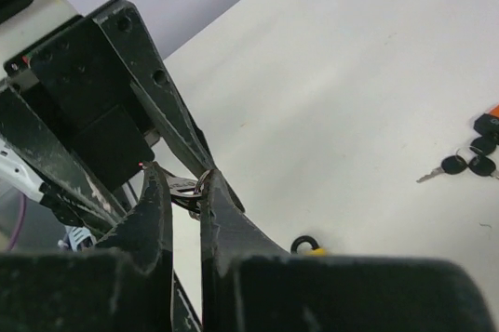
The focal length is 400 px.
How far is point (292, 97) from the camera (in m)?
0.616
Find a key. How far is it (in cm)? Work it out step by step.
Position in the image: (452, 165)
Edges: (418, 182), (463, 160)
Span in the image = √((463 - 418)² + (182 - 160)²) = 50 px
Real span ≈ 5.4 cm
Distance from the camera = focal length × real span / span in the image = 400 × 5.4 / 50 = 43.2 cm
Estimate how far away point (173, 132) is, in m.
0.208
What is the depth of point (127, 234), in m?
0.086
